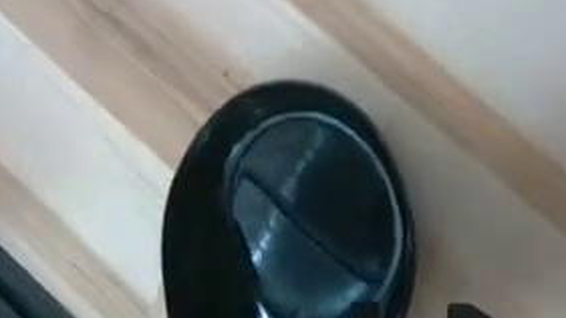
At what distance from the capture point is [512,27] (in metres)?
0.10

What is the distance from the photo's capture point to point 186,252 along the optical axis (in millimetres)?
125

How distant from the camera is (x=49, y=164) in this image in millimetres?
158

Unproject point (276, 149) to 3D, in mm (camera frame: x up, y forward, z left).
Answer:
(1, 118, 1)

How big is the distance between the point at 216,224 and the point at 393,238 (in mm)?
33

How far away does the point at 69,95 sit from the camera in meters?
0.15

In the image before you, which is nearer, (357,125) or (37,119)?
(357,125)

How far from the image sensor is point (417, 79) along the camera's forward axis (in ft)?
0.36

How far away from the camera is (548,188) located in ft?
0.34

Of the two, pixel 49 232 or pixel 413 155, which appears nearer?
pixel 413 155

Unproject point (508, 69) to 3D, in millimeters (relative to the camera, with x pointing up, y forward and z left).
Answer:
(14, 102, -36)

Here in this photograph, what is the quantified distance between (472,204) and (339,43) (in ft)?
0.12

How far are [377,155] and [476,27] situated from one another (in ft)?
0.09

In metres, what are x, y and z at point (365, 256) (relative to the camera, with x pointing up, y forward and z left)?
(-0.017, 0.112, -0.014)

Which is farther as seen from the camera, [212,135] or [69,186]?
[69,186]

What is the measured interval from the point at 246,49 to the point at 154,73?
23 millimetres

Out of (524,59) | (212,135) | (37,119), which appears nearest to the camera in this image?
(524,59)

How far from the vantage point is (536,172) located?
104 millimetres

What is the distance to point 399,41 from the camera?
0.361 ft

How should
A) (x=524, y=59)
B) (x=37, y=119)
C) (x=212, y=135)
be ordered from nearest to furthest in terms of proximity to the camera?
(x=524, y=59) < (x=212, y=135) < (x=37, y=119)

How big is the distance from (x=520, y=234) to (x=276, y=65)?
0.05 metres

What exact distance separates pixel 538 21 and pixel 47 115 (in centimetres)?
10.8

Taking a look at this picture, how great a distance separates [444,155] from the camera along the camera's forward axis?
0.363 ft
